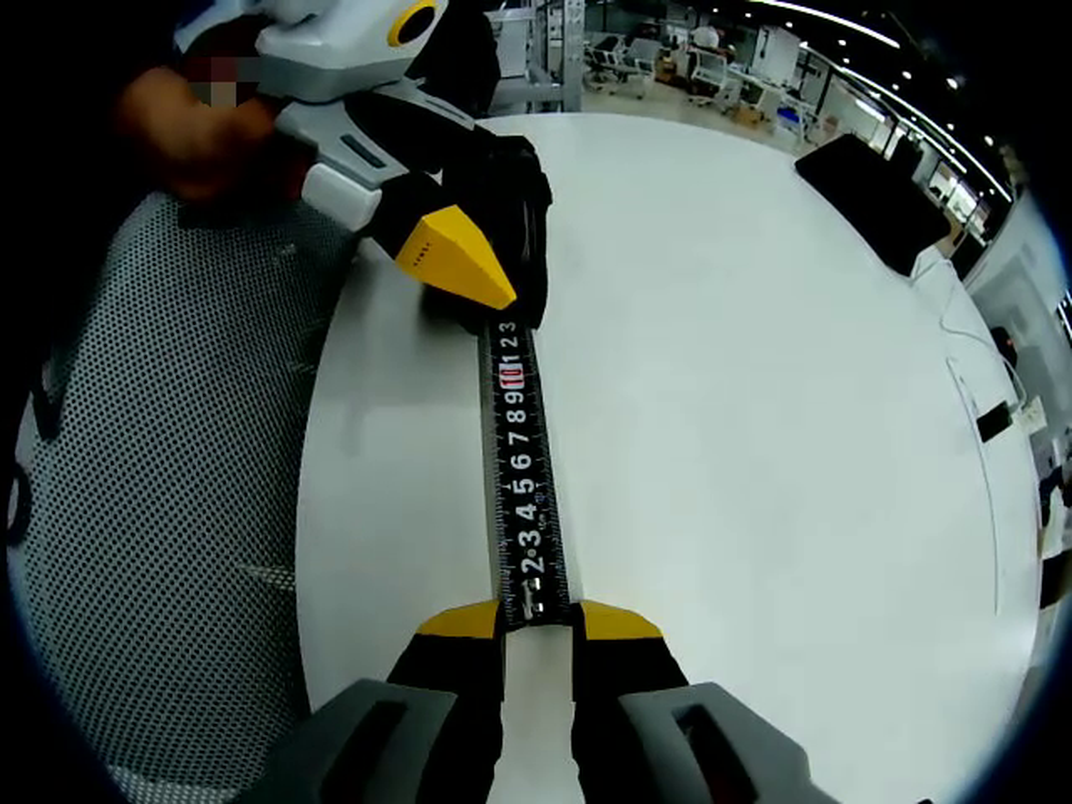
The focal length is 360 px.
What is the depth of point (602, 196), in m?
0.23
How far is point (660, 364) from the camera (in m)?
0.17
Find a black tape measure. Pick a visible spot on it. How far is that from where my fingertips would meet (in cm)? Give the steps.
Where the fingertips would meet: at (550, 584), depth ≈ 12.5 cm
Black tape measure: at (533, 590), depth ≈ 10.8 cm
Forward = object depth - fingertip depth = 10.8 - 12.5 = -1.7 cm
Right of the fingertips ≈ -0.6 cm
Down from the fingertips ≈ -0.7 cm
Distance = √(forward² + right² + down²) = √((-1.7)² + (-0.6)² + (-0.7)²) = 1.9 cm
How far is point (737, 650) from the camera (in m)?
0.11
